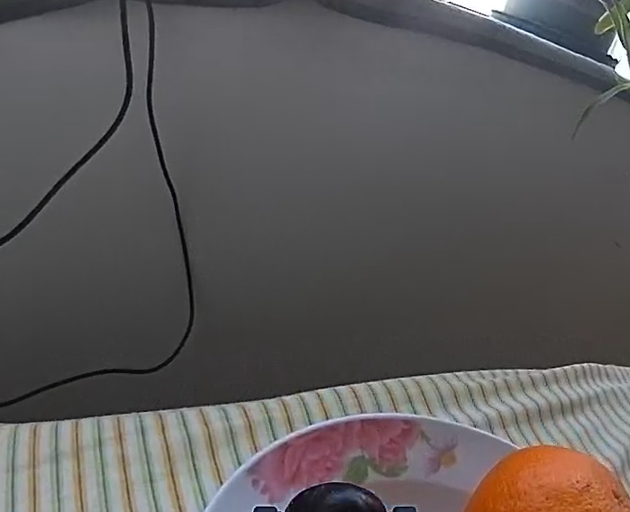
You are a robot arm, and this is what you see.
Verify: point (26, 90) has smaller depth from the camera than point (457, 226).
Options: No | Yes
Yes
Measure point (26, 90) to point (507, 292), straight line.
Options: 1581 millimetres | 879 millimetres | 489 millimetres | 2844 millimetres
489 millimetres
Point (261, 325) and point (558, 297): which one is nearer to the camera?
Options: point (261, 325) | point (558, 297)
point (261, 325)
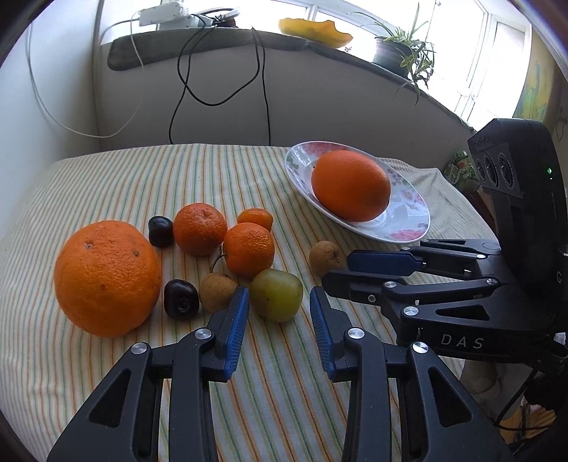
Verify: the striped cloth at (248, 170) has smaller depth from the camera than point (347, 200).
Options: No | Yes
No
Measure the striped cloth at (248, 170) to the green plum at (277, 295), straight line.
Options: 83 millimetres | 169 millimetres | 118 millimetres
169 millimetres
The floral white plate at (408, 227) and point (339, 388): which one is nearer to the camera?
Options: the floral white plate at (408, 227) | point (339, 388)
point (339, 388)
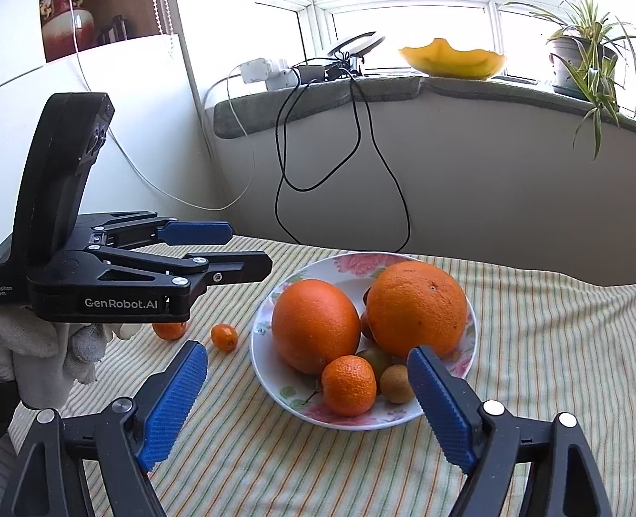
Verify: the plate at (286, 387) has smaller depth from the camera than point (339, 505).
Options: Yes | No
No
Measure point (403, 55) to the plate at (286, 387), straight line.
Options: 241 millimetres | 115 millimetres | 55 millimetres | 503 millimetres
503 millimetres
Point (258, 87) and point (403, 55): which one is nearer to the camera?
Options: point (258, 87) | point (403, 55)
point (403, 55)
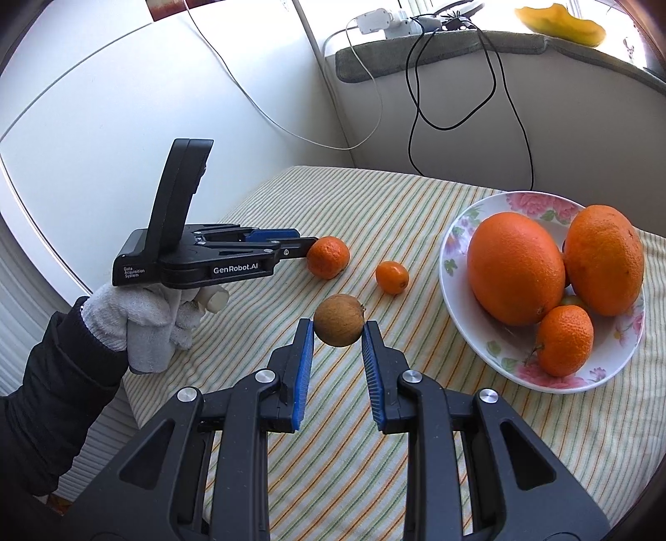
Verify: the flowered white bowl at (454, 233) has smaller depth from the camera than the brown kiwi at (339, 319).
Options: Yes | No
No
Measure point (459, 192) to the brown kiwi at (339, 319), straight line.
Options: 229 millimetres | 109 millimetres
229 millimetres
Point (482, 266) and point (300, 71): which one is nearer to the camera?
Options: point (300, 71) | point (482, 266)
point (482, 266)
